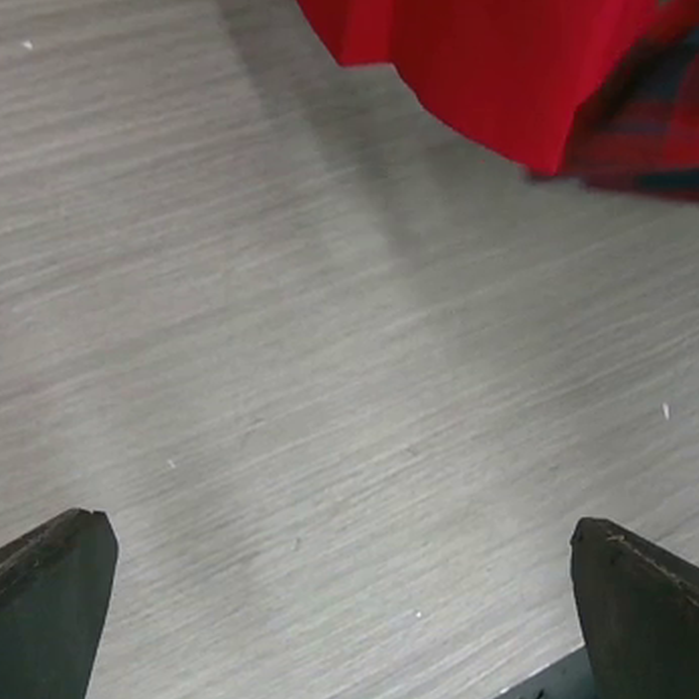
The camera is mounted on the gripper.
The gripper's remaining advance to be level with the cloth at pixel 502,39 is 0.180 m.
To be in line with the cloth at pixel 502,39, the fingertips should slide 0.052 m to the right.
